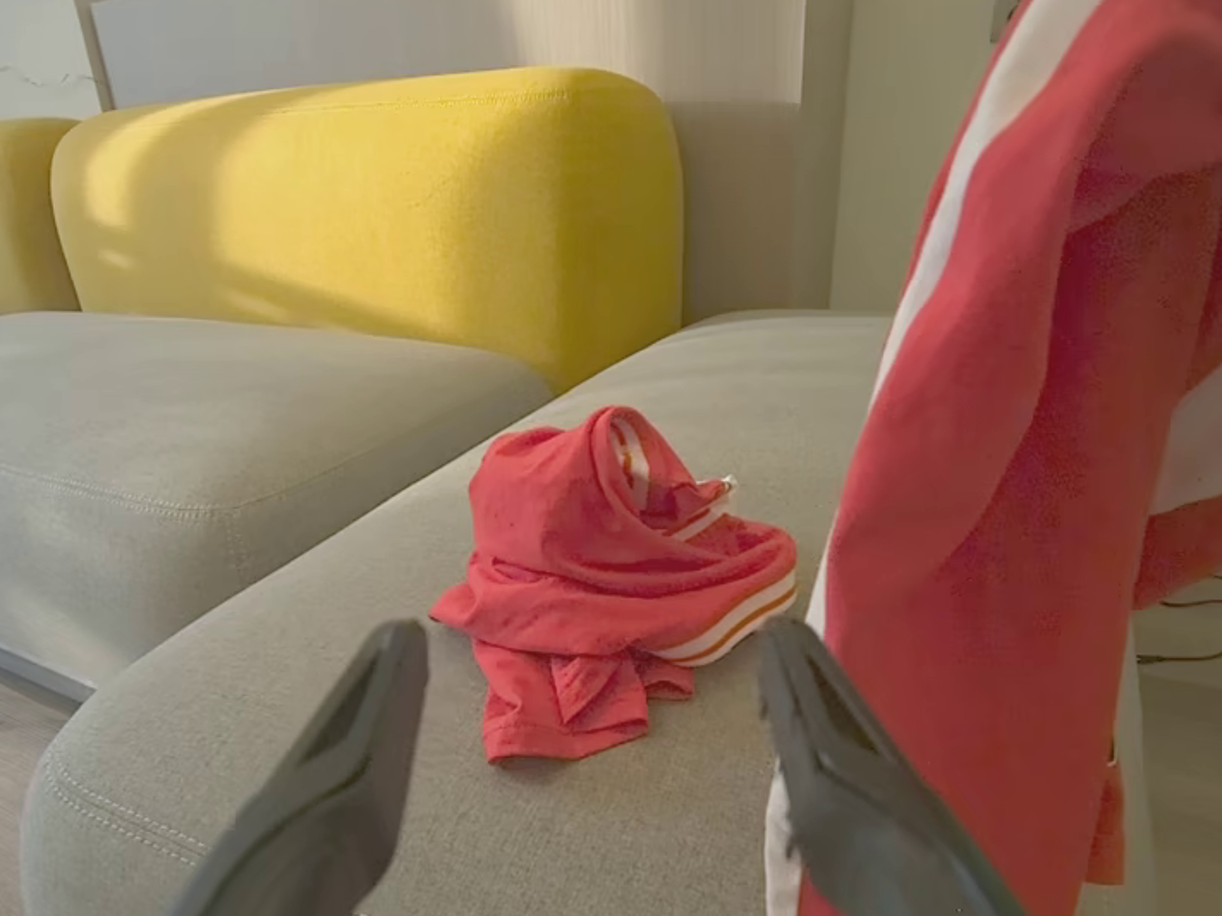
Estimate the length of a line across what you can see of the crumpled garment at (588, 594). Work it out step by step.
Real size ~ 14.5 cm
Opposite edges: (476, 471), (684, 698)
Size in the image = sqrt((684 - 476)**2 + (698 - 471)**2) = 308 px
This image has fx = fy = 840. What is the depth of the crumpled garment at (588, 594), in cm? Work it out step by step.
Depth = focal length * real size / size in the image = 840 * 14.5 / 308 = 39.5 cm
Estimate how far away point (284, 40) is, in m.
1.46
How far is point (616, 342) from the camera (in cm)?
113.2
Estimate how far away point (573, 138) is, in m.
1.02
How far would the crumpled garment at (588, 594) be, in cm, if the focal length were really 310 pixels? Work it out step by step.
Depth = focal length * real size / size in the image = 310 * 14.5 / 308 = 14.6 cm
